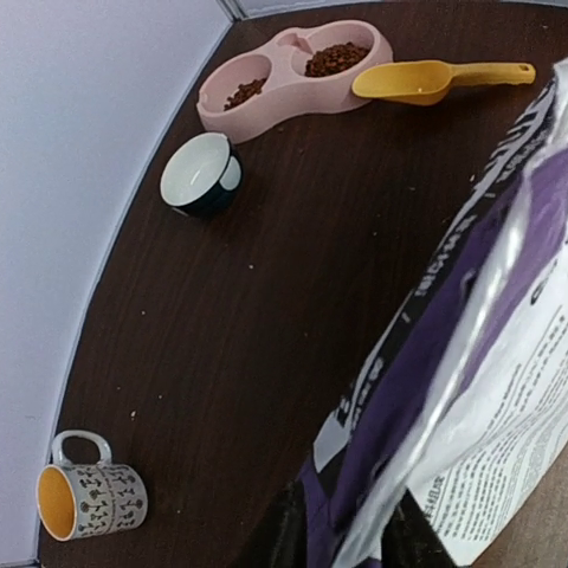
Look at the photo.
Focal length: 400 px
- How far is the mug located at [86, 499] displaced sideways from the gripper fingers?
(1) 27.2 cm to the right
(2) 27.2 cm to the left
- 2
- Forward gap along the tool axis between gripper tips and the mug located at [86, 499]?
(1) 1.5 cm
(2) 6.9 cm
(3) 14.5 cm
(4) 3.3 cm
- 3
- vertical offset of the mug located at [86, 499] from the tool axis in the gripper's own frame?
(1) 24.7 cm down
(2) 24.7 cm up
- 1
